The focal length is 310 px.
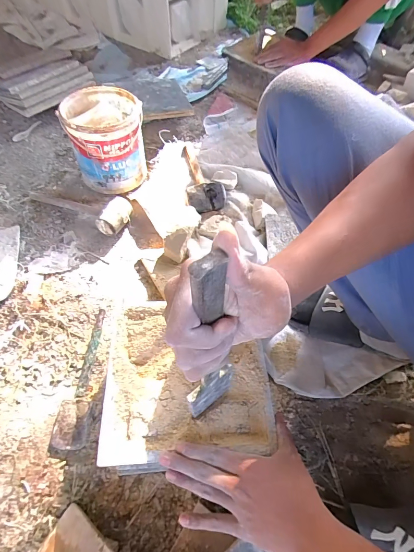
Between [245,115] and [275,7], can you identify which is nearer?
[245,115]

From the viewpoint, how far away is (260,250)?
69.5 centimetres

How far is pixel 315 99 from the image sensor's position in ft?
1.137

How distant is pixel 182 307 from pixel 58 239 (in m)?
0.659

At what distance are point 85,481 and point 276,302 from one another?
1.564ft

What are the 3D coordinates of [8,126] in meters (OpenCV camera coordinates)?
(-0.622, -0.470, 0.963)

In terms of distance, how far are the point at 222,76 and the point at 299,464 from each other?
4.067 ft

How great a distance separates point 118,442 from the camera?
15.45 inches

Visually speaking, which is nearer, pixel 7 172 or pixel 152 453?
pixel 152 453

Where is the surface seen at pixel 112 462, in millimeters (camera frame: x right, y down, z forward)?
(-116, 229, 378)

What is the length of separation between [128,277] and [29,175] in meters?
0.459

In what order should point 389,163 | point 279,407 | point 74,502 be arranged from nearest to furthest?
point 389,163, point 74,502, point 279,407

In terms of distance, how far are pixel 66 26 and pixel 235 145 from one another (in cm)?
104.4

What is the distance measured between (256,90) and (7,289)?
3.218 ft

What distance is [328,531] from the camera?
0.949ft

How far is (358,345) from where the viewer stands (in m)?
0.586

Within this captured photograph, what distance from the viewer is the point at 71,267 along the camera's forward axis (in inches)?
27.50

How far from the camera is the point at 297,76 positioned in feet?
1.165

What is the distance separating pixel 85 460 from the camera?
19.58 inches

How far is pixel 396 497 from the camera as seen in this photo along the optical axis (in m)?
0.468

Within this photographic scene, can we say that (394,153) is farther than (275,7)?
No

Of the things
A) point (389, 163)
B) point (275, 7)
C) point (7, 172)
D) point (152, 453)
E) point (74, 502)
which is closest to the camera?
point (389, 163)

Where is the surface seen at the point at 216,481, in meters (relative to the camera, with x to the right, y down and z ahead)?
(0.011, 0.237, 0.354)
